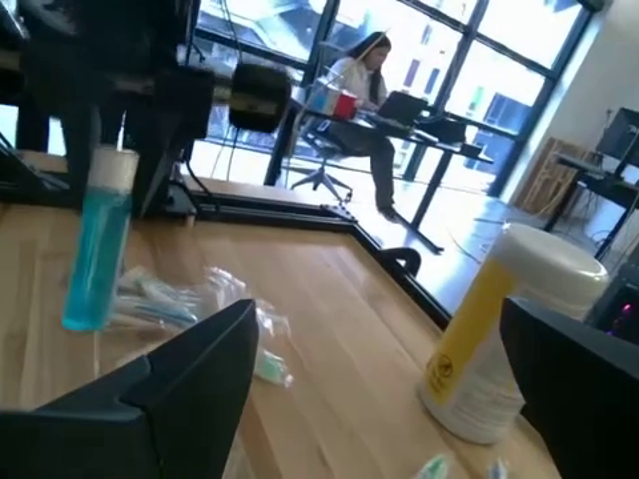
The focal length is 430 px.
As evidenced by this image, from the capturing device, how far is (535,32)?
4.378m

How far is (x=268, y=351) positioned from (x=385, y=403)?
13.4 centimetres

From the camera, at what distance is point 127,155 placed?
217mm

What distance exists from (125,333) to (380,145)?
299.8 centimetres

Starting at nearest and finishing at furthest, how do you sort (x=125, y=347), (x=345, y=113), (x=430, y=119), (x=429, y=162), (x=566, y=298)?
(x=566, y=298) → (x=125, y=347) → (x=345, y=113) → (x=430, y=119) → (x=429, y=162)

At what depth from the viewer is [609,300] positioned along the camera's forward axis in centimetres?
271.3

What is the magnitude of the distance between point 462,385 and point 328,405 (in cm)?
13.6

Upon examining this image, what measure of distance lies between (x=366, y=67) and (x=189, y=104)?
3101mm

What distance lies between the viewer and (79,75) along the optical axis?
0.224m

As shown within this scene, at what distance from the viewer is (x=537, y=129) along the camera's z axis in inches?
193.62

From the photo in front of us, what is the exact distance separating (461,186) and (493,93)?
1100mm

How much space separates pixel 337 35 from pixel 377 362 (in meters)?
3.664

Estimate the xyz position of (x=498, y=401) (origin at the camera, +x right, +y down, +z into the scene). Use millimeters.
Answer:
(177, 160, 413)

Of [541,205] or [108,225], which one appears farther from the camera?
[541,205]

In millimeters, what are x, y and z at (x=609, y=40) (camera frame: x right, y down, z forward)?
(3140, -2161, 4418)

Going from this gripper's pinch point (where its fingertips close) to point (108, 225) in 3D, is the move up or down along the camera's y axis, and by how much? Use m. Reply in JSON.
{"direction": "up", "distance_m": 0.025}

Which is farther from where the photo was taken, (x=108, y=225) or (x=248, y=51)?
(x=248, y=51)

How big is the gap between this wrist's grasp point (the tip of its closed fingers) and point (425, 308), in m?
0.565

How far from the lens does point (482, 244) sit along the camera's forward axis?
153.61 inches

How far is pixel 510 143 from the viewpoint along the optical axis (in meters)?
5.059

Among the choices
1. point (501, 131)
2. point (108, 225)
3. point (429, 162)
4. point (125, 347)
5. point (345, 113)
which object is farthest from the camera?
point (501, 131)

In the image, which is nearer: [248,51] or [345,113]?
[345,113]

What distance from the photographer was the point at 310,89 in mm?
2479

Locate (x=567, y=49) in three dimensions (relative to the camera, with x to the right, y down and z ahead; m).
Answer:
(2.776, -2.123, 4.592)

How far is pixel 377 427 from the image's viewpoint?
414 mm

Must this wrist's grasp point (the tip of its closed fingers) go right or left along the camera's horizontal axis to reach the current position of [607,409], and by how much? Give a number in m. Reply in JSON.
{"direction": "right", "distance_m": 0.030}

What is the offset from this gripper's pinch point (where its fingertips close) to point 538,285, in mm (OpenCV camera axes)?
(176, 22, 259)
